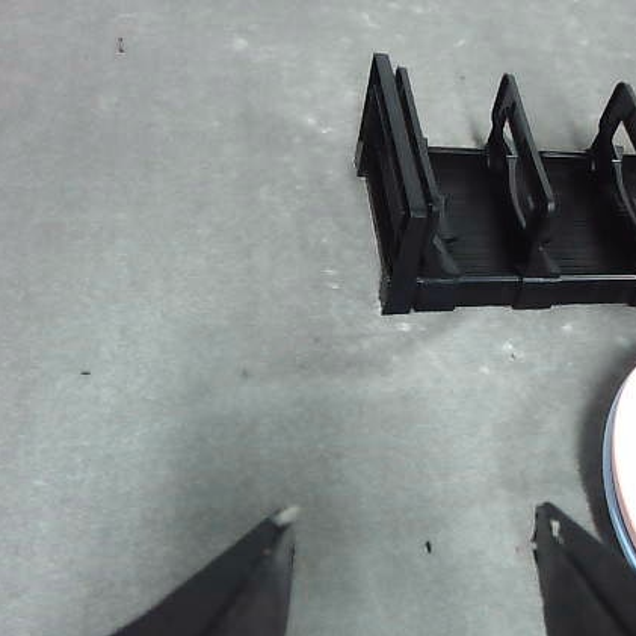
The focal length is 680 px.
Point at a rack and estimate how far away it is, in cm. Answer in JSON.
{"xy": [506, 222], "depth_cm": 42.4}
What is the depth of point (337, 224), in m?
0.407
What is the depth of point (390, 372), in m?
0.360
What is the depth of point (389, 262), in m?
0.365
